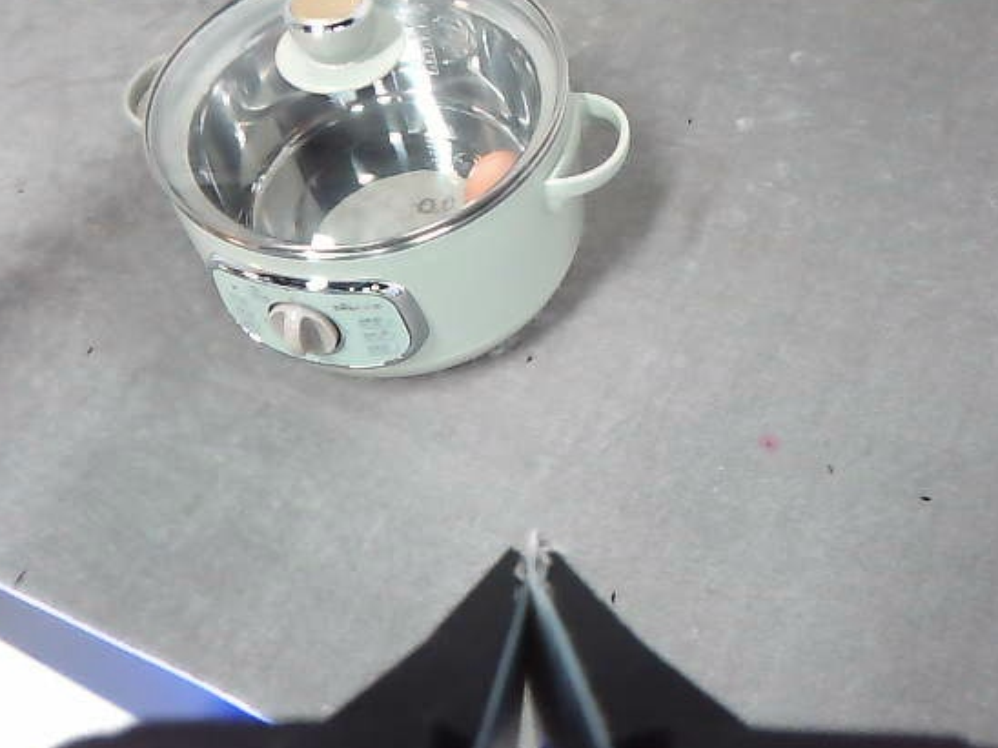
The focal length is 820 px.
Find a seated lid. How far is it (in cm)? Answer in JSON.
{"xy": [357, 110], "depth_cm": 54.0}
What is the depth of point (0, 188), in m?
0.632
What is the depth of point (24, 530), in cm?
49.4
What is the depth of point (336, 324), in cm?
44.2
